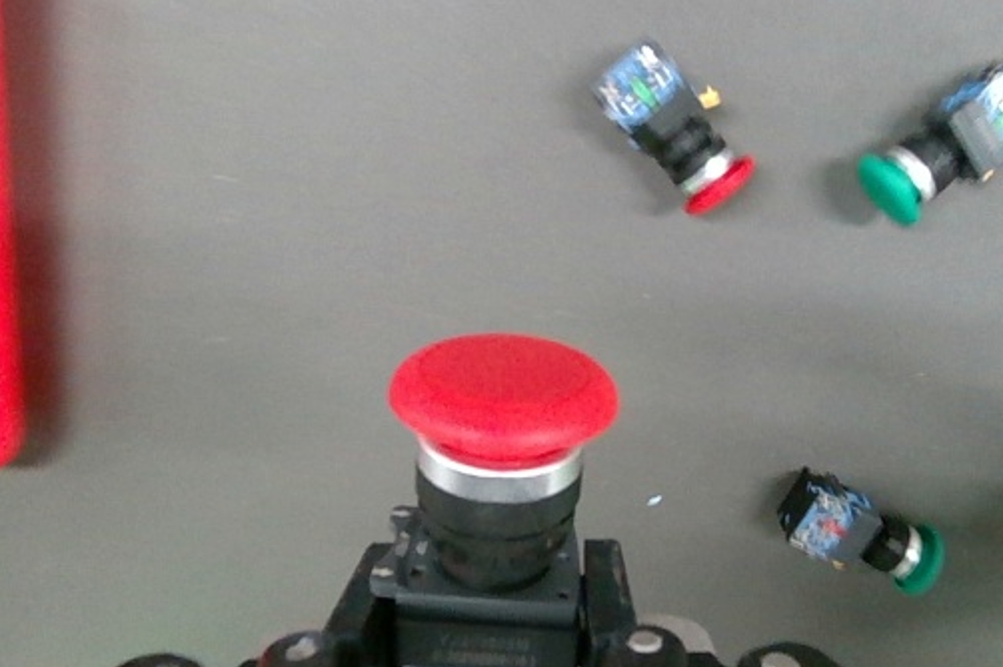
Query: gripper aperture needed for the red-capped button seen at (508, 402) (millimeters)? Roughly is fine.
Result: 39 millimeters.
Query: What's the distance to the red-capped button seen at (508, 402) from the camera position (millimeters)? Roughly is fine.
Result: 131 millimeters.
